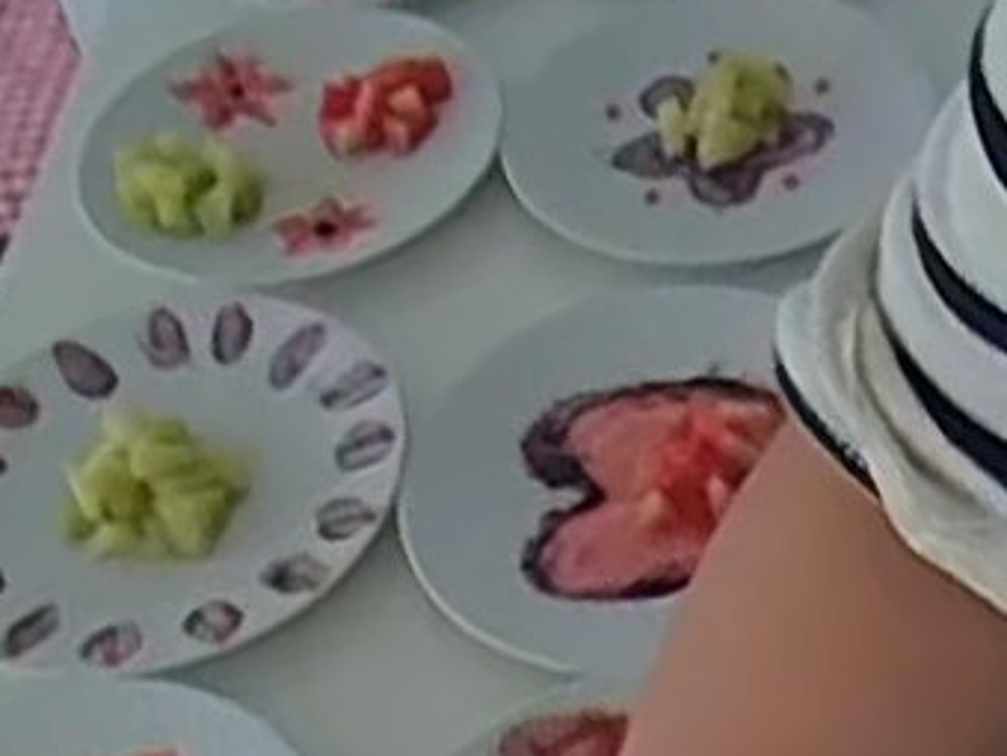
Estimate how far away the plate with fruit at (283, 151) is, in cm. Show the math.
Edges: (77, 176), (502, 114)
Actual size ~ 21.0 cm
Size in pixels = sqrt((502 - 77)**2 + (176 - 114)**2) = 429 px
Focal length ~ 2000 px
Depth = focal length * actual size / size in pixels = 2000 * 21.0 / 429 = 97.9 cm
